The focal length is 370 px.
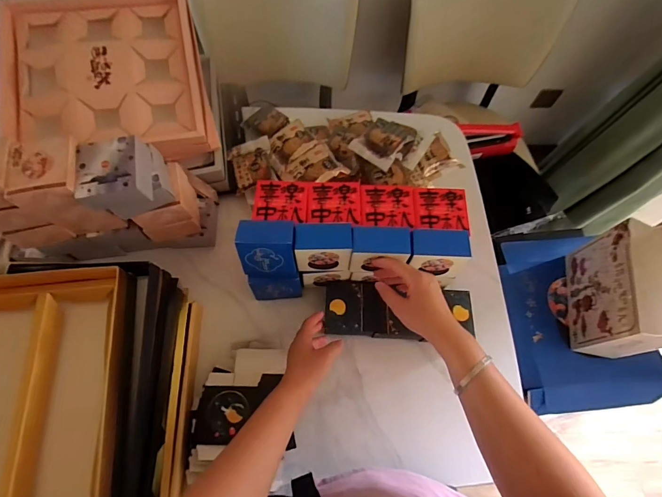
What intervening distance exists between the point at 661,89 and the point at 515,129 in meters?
0.410

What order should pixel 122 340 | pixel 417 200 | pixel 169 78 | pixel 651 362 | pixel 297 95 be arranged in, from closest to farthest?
pixel 122 340, pixel 417 200, pixel 169 78, pixel 651 362, pixel 297 95

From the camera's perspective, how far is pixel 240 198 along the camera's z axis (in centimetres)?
74.4

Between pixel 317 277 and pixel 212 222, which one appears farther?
pixel 212 222

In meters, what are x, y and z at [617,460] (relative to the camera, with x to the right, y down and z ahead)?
(0.944, 0.698, 1.231)

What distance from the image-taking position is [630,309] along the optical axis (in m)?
0.745

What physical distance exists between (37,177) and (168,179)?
0.169 metres

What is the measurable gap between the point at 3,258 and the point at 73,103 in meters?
0.306

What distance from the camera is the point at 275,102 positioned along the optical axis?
1.239 m

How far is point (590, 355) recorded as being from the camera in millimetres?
893

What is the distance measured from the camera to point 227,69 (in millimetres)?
1103

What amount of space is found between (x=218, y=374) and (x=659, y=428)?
1.463 meters

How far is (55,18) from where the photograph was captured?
65.7 centimetres

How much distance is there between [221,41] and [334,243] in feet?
2.795

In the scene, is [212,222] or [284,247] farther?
[212,222]

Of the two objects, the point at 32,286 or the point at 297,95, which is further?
the point at 297,95

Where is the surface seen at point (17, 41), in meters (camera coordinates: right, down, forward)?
(-0.554, -0.366, 0.633)

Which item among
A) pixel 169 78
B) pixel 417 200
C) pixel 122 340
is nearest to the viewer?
pixel 122 340

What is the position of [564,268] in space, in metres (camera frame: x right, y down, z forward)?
(0.617, 0.053, 0.984)

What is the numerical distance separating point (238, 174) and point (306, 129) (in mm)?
178

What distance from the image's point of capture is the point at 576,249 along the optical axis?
96.6 cm

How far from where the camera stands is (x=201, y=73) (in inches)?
27.48

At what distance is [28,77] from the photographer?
0.644m
